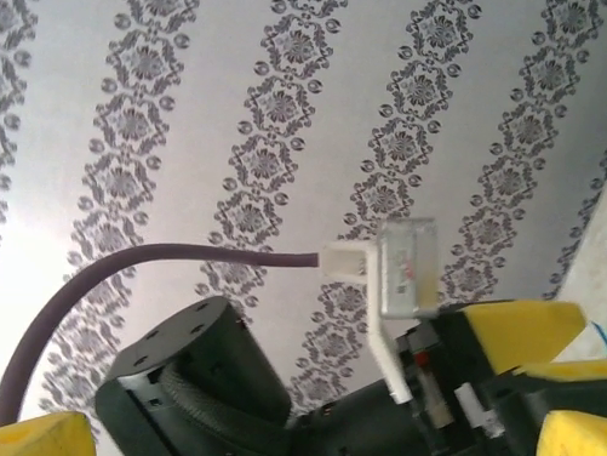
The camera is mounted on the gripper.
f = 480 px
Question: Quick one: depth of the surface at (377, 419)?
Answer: 0.203 m.

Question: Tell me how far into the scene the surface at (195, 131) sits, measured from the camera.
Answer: 0.489 m.

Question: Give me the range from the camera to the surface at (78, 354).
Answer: 0.525 m.

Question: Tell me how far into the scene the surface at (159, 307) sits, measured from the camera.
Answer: 0.524 m.

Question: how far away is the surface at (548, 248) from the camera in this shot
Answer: 0.556 m.

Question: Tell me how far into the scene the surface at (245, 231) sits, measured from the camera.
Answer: 0.515 m.

